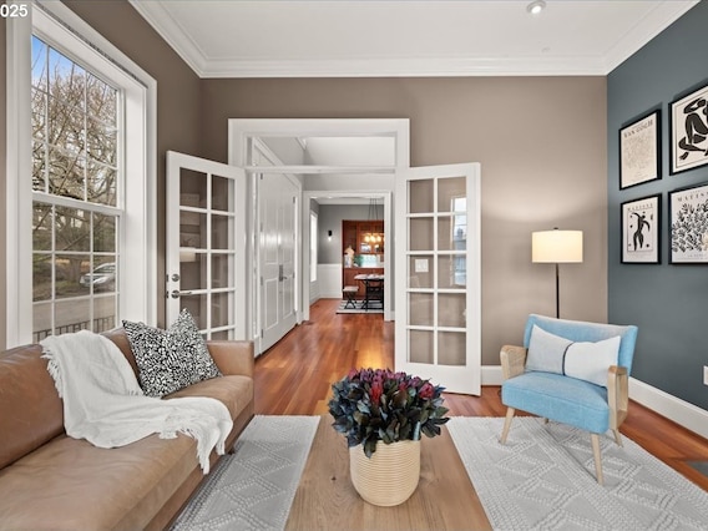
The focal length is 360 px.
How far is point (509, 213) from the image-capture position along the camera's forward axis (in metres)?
3.41

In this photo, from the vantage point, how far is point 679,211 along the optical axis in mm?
2521

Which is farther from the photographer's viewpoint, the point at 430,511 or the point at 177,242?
the point at 177,242

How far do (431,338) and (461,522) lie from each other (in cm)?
225

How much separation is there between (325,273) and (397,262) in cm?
737

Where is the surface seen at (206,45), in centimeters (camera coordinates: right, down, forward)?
(-132, -198, 332)

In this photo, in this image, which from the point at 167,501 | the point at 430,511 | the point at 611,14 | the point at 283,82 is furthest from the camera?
the point at 283,82

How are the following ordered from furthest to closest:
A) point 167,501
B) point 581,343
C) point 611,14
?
1. point 611,14
2. point 581,343
3. point 167,501

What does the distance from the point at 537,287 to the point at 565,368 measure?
1325mm

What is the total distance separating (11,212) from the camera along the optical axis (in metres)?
1.77

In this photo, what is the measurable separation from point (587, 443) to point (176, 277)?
321 centimetres

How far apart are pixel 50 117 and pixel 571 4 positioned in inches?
141

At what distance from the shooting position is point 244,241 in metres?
3.53

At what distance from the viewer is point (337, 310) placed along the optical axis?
8211mm

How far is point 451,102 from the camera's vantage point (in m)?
3.46

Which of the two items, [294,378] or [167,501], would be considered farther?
[294,378]

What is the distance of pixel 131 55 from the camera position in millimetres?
2656

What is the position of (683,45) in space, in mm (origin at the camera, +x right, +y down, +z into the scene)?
(2379, -1584, 2509)

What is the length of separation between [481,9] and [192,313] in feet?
11.1

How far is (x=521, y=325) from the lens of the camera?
340 centimetres

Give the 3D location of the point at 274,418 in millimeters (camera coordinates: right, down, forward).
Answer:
(-585, 1142, 2735)

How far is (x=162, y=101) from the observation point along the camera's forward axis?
3.02 metres

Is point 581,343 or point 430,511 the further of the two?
point 581,343
